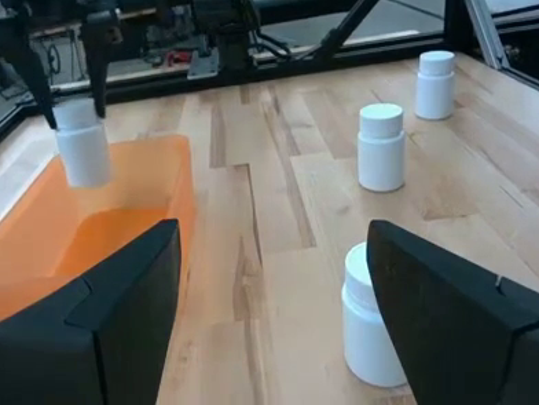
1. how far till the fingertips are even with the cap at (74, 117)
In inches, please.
Approximately 9.6 in.
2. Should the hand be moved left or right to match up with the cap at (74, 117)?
Left.
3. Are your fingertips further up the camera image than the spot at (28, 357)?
Yes.
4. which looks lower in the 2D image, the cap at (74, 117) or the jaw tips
The jaw tips.
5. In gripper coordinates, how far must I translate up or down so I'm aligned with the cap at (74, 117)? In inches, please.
Down: 1.2 in.
